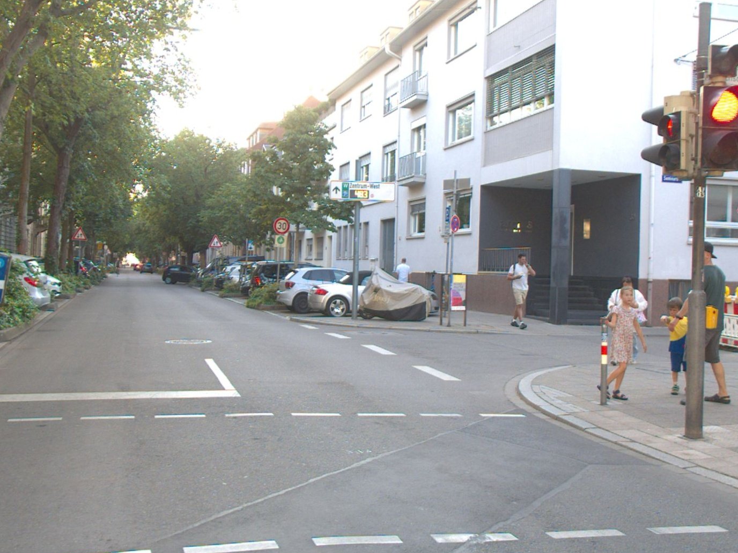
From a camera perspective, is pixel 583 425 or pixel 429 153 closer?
pixel 583 425

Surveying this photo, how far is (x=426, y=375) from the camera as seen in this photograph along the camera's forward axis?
12053 millimetres

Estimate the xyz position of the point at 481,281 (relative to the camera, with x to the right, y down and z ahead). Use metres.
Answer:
(3.68, 0.16, 28.47)

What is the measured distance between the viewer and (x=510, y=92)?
27.1m

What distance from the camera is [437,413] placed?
9145 millimetres

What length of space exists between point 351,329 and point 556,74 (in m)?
9.23

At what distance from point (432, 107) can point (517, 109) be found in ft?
22.8

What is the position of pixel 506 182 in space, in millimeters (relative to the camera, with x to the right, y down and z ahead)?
(4382, -2872, 27831)

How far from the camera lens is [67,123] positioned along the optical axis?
113 ft

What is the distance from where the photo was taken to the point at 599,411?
9495mm

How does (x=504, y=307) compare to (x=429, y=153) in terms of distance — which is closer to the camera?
(x=504, y=307)

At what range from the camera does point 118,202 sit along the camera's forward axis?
48131mm

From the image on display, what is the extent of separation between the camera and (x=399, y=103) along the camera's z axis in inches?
1482

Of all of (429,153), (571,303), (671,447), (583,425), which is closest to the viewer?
(671,447)

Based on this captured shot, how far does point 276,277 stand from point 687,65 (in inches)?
659

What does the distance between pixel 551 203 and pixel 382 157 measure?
1245 centimetres

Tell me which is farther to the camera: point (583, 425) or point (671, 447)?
point (583, 425)

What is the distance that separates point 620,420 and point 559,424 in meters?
0.67

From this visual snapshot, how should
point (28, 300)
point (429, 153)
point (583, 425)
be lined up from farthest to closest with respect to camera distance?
1. point (429, 153)
2. point (28, 300)
3. point (583, 425)

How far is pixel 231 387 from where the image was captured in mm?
10481

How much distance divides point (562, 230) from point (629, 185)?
257 centimetres

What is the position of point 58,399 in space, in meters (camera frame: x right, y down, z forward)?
(-3.38, 1.28, 9.36)

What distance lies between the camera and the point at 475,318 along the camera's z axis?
24597 mm
